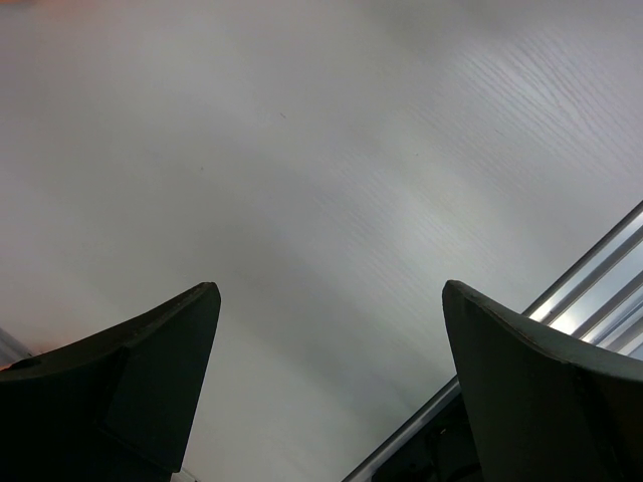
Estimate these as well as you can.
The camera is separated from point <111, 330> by 4 inches.
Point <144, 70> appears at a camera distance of 13 inches.
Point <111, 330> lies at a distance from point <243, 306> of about 11 inches.
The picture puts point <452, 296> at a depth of 5 inches.
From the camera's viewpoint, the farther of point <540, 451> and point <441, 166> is point <441, 166>.
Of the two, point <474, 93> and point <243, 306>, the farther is point <243, 306>.
